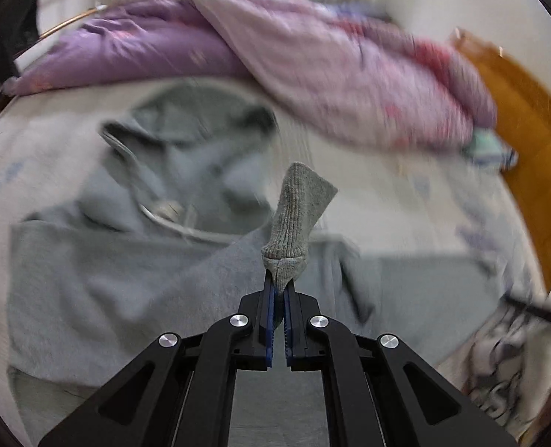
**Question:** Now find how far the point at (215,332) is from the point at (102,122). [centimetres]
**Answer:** About 42.0 centimeters.

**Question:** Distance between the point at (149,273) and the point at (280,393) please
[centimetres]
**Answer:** About 17.9 centimeters.

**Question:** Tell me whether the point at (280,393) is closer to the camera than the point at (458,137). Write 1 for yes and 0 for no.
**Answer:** 1

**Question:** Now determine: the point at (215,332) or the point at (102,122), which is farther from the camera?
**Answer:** The point at (102,122).

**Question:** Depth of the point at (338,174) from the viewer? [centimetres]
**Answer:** About 34.8 centimeters.

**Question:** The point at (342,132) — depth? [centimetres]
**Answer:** About 38.0 centimeters.

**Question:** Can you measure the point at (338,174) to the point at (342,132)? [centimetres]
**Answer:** About 9.5 centimeters.

